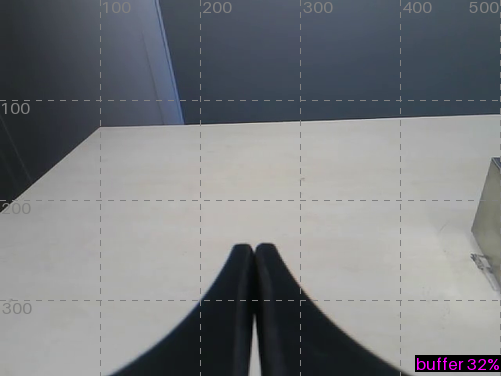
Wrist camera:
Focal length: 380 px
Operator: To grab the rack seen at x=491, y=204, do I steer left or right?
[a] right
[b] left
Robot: [a] right
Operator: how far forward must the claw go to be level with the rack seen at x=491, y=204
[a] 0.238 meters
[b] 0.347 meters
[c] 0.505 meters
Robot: [a] 0.238 meters
